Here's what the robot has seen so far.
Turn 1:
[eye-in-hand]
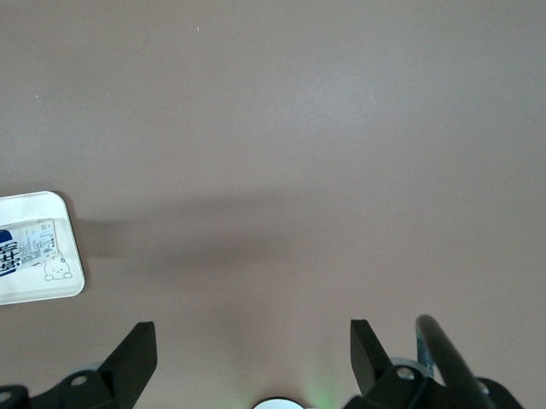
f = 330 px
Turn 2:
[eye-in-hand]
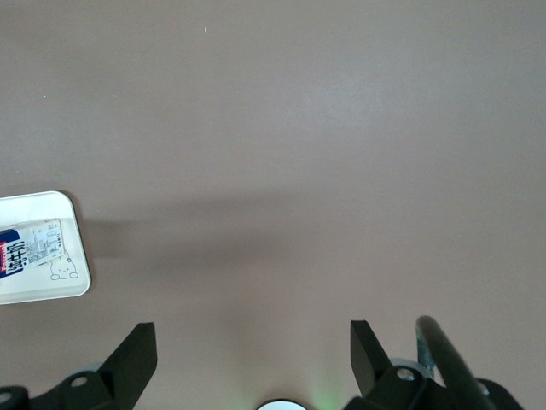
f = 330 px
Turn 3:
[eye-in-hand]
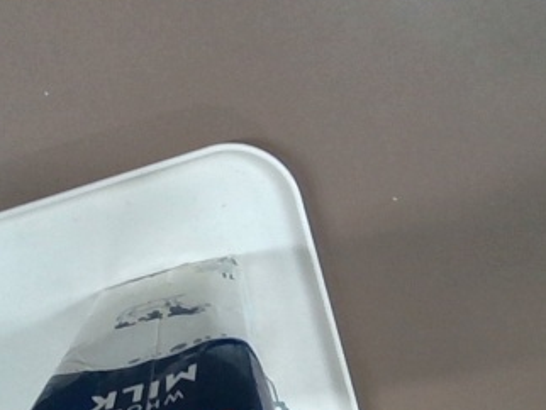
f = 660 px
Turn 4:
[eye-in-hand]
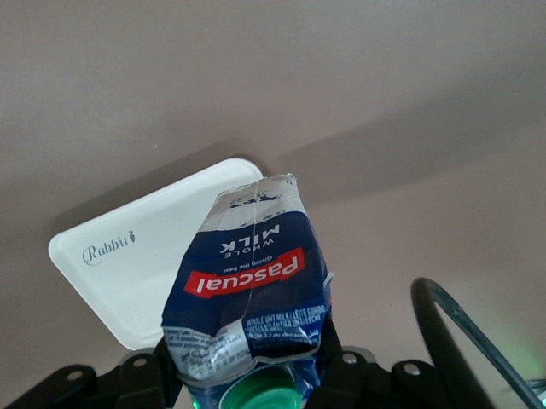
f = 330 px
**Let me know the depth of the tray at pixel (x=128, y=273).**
444 millimeters

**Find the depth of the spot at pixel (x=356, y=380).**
101 millimeters

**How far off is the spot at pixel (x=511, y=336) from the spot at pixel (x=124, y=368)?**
594 millimeters

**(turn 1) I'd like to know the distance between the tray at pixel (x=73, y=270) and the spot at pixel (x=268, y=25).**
607 millimeters

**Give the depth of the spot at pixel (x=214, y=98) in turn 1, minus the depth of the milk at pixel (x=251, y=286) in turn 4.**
454 millimeters

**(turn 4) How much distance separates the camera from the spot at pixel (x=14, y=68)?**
350 millimeters

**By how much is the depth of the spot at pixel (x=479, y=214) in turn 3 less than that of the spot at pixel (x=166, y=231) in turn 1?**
320 millimeters

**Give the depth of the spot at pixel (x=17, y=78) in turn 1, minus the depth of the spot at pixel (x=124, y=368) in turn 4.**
498 millimeters

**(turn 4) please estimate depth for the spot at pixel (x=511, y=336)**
506 millimeters

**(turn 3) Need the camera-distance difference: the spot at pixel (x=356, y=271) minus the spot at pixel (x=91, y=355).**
103 millimeters

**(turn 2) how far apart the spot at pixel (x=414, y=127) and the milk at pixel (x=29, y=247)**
712 millimeters

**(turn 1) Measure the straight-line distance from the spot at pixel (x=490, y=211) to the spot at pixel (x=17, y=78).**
919 millimeters

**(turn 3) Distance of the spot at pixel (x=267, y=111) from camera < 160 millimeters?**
No

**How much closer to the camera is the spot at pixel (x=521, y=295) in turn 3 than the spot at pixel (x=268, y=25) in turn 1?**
229 millimeters

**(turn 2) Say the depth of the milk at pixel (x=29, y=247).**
569 millimeters

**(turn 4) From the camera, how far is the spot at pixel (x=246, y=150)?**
387 millimeters

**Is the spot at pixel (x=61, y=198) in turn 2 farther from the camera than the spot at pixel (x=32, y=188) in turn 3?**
Yes

